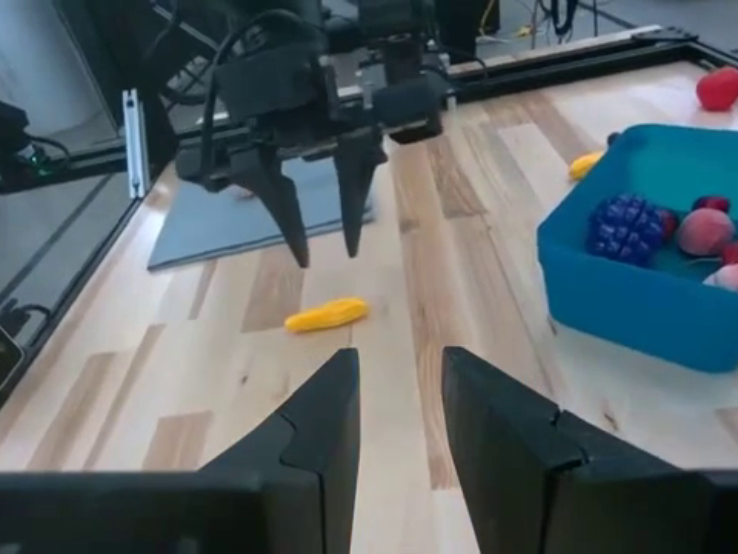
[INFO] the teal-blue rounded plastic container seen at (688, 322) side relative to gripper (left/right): right
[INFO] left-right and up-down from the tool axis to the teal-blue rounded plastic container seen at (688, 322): right: 17 centimeters; down: 6 centimeters
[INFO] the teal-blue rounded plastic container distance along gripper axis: 15 centimeters
